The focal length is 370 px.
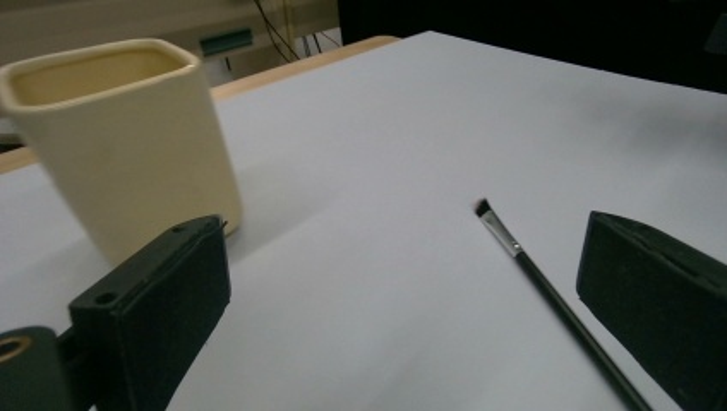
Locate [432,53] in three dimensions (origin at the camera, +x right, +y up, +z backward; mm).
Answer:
(101, 217, -531)

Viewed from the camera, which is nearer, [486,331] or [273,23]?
[486,331]

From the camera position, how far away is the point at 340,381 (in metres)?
0.170

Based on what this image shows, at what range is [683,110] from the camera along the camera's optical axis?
0.377m

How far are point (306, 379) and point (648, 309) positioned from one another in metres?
0.141

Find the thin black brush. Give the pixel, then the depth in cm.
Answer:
[549, 290], 20.4 cm

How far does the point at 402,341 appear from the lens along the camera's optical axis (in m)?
0.185

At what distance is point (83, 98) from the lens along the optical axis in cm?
15.4

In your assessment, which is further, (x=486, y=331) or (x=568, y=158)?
(x=568, y=158)

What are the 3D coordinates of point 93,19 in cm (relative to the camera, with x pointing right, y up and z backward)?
(-81.3, 56.0, -111.3)

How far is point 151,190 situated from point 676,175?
0.371 metres

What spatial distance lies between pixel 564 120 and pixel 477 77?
132 millimetres

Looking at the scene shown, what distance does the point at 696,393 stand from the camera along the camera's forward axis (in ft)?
0.210

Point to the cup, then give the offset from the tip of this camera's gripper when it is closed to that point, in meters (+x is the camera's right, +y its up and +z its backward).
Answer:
(120, 146), offset (-0.122, 0.034, -0.058)

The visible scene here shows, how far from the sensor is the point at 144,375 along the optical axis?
61mm

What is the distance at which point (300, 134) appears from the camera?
35.2cm

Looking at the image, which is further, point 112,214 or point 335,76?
point 335,76

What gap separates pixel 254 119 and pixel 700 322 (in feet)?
1.226

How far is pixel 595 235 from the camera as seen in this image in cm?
8.6
